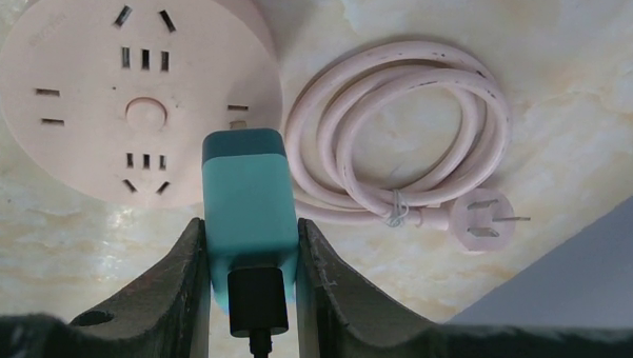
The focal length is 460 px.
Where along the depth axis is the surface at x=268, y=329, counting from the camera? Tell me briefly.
Roughly 0.117m.

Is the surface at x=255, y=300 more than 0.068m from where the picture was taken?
Yes.

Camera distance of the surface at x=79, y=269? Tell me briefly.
Roughly 0.259m from the viewpoint.

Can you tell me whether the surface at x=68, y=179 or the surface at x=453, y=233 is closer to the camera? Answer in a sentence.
The nearer one is the surface at x=68, y=179.

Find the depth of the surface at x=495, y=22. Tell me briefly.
0.192m, roughly.

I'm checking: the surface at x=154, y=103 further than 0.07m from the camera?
Yes.

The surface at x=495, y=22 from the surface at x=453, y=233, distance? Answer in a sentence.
The distance is about 0.104m.

